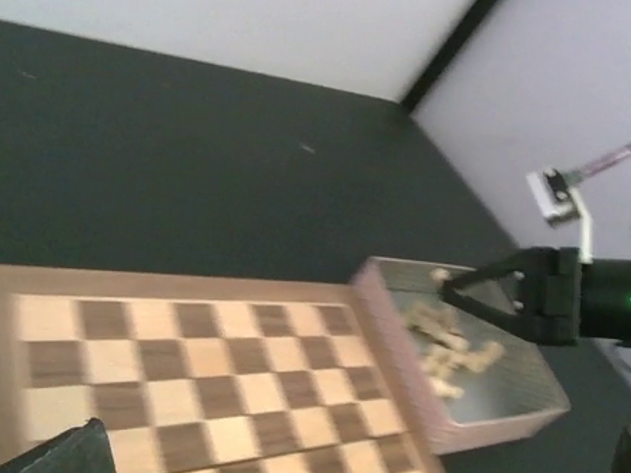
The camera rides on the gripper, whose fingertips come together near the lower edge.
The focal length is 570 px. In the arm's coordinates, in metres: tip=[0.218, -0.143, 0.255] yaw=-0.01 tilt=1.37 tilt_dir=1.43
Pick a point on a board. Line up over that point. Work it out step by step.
Board: at (228, 420)
Where the gripper would land: below the picture
Offset right in the picture ≈ 0.042 m
Offset up in the picture ≈ 0.155 m
Picture right, in the arm's axes = (cos(yaw), sin(yaw)) = (cos(-0.01), sin(-0.01)) = (1.000, -0.010)
Picture up, in the arm's axes = (-sin(yaw), cos(yaw)) = (0.010, 1.000)
Move = offset right * picture right + offset up * picture up = 0.042 * (1.000, -0.010) + 0.155 * (0.010, 1.000) = (0.044, 0.155) m
Goal = tip + move = (0.218, -0.143) + (0.044, 0.155) = (0.262, 0.012) m
Distance to move = sqrt(0.044^2 + 0.155^2) = 0.161 m
Lined up before the move (within 0.02 m)? 0.161 >= 0.02, so no
